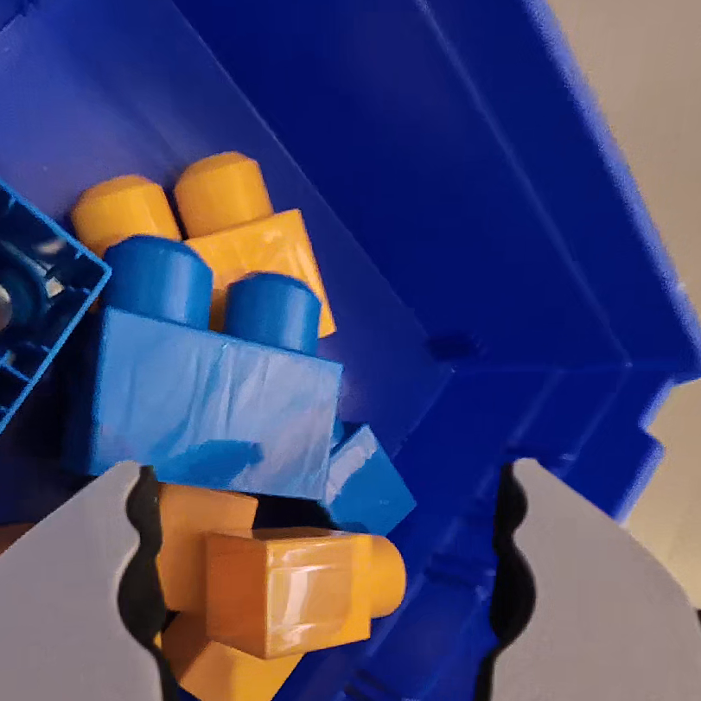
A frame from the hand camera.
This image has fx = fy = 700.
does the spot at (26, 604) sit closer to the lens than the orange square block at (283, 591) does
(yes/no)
yes
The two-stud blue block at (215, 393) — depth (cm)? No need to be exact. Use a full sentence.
The camera is separated from the two-stud blue block at (215, 393) by 17 cm.
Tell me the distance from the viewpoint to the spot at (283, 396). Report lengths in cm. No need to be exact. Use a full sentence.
The spot at (283, 396) sits 18 cm from the camera.
